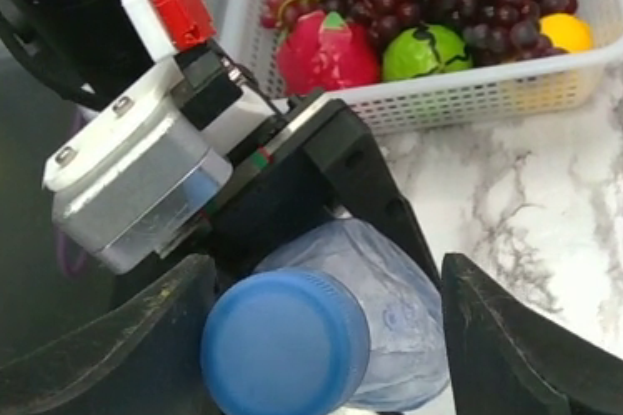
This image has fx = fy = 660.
Question: What's the actual width across the blue cap? Report lengths in centimeters.
Answer: 3cm

